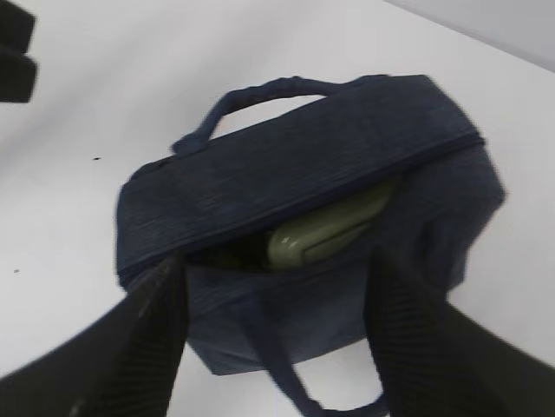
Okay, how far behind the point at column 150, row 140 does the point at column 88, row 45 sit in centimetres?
The front-to-back separation from the point at column 150, row 140 back to the point at column 88, row 45 is 7.7 cm.

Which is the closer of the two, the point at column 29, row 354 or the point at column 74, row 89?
Looking at the point at column 29, row 354 and the point at column 74, row 89, the camera sits closer to the point at column 29, row 354.

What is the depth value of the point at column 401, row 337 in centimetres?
The depth of the point at column 401, row 337 is 9.3 cm.

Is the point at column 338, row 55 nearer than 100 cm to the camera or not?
yes

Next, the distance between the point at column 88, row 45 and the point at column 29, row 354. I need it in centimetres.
The actual distance between the point at column 88, row 45 and the point at column 29, row 354 is close to 37.9 cm.

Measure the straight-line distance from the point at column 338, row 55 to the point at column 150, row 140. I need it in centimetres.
The straight-line distance between the point at column 338, row 55 and the point at column 150, row 140 is 23.9 cm.

